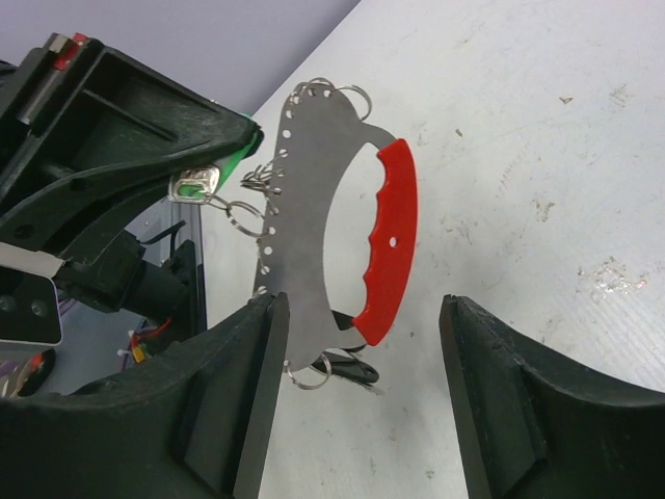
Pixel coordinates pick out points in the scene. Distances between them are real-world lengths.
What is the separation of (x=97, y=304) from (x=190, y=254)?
5.66 inches

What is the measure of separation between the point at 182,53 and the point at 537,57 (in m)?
0.528

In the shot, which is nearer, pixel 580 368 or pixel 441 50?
pixel 580 368

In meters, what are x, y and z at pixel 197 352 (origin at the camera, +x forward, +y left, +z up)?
(0.094, 0.027, -0.021)

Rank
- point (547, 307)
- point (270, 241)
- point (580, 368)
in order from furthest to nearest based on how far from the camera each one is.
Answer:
point (547, 307), point (270, 241), point (580, 368)

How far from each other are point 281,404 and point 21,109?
278 millimetres

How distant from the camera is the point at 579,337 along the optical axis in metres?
0.244

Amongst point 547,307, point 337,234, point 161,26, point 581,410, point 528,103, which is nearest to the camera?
point 581,410

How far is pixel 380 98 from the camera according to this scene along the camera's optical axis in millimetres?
506

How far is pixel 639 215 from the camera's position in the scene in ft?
0.821

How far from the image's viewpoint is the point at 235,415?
97 millimetres

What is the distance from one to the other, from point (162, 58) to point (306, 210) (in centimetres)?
59.5

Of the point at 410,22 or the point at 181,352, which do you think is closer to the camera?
the point at 181,352

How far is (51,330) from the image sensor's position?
249 millimetres

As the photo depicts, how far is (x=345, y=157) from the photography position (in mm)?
220

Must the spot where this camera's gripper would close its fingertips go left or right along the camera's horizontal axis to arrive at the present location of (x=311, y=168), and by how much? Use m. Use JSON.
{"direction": "left", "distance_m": 0.019}

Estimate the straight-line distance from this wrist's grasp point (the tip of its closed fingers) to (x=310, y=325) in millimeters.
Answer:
68

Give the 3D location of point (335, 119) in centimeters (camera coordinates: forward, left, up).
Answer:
(21.3, -0.2, 6.1)

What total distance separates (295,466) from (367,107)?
0.375m

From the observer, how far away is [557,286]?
26.6cm

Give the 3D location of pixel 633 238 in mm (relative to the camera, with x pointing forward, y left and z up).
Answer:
(247, -175, 6)

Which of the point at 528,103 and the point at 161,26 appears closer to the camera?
the point at 528,103

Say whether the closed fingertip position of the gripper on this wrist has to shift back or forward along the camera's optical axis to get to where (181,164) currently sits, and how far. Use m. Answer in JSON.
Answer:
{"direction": "forward", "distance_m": 0.062}

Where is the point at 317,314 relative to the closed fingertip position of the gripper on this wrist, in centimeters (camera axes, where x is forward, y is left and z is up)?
(6.4, 1.7, -1.2)

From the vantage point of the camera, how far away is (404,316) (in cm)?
33.8

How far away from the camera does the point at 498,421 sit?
0.281ft

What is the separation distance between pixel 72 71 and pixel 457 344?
0.206m
